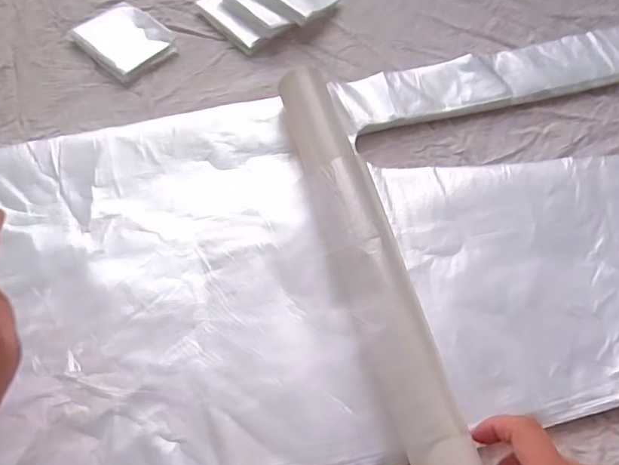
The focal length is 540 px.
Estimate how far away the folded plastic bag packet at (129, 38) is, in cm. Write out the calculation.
Endpoints: (69, 34), (175, 51)
Physical size ≈ 10.2 cm
Apparent size = √((175 - 69)² + (51 - 34)²) = 107 px
Distance = focal length · physical size / apparent size = 540 · 10.2 / 107 = 51.5 cm
